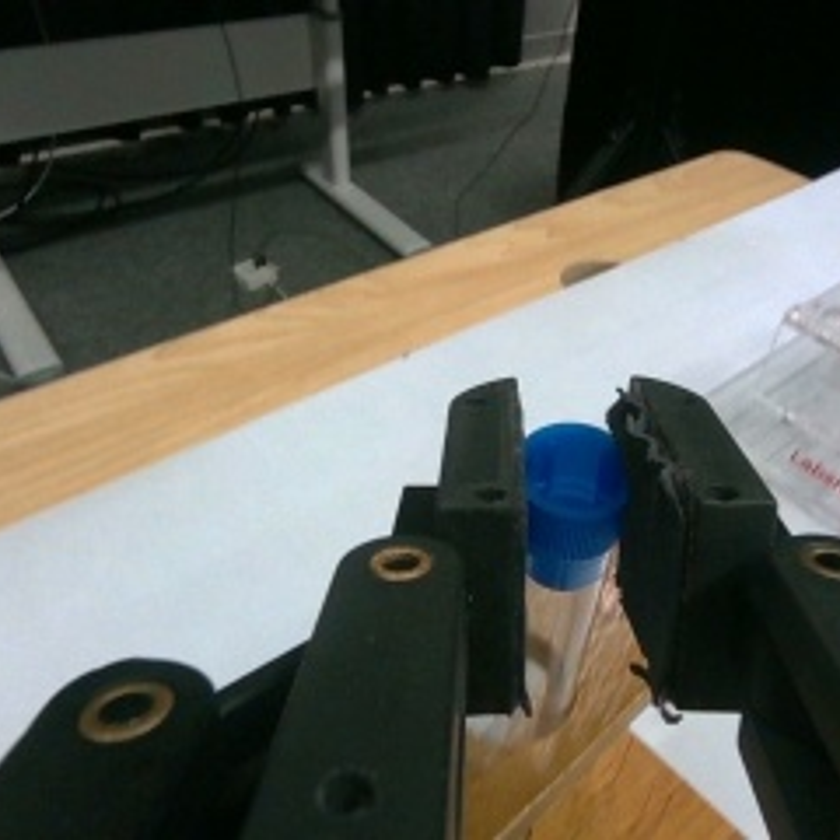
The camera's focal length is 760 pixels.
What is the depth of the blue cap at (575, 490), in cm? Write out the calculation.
Real size: about 2.0 cm
Opposite edges: (575, 425), (575, 586)
Size in pixels = 586 - 425 = 161 px
Depth = focal length * real size / size in pixels = 760 * 2.0 / 161 = 9.4 cm
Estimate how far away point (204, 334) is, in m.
0.38
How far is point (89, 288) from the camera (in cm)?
143.7
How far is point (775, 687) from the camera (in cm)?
7.0
